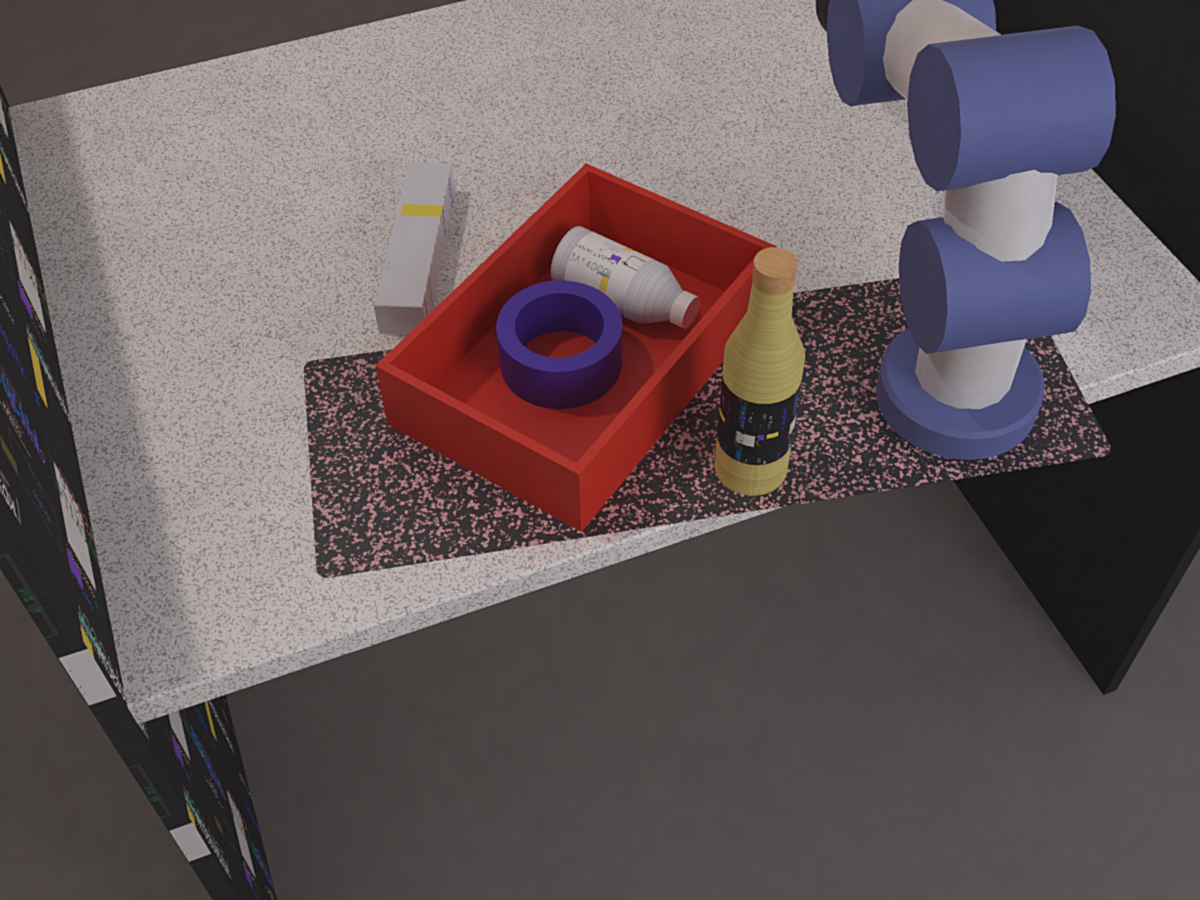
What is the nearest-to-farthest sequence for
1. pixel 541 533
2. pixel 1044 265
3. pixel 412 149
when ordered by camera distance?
1. pixel 1044 265
2. pixel 541 533
3. pixel 412 149

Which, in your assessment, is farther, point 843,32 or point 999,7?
point 999,7

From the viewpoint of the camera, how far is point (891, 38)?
109.8 centimetres

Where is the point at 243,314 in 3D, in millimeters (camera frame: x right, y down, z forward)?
(-325, -123, 1245)

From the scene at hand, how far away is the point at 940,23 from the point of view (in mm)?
1052

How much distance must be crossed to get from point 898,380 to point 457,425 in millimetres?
368

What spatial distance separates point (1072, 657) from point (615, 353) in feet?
3.17

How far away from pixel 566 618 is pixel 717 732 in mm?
260

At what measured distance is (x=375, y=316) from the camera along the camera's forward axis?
124.2 centimetres

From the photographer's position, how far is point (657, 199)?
122.3 centimetres

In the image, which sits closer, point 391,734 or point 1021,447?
point 1021,447

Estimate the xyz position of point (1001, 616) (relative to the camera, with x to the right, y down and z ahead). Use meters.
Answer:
(0.544, 0.225, 1.850)

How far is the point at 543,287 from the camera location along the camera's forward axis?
118.9cm

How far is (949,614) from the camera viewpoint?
185.3cm

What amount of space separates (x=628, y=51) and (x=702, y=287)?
0.37m

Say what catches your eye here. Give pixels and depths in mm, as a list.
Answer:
- bottle [761,382]: 1002 mm
- box [415,247]: 1245 mm

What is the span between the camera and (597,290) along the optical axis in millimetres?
1186

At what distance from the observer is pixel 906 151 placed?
137.6 cm
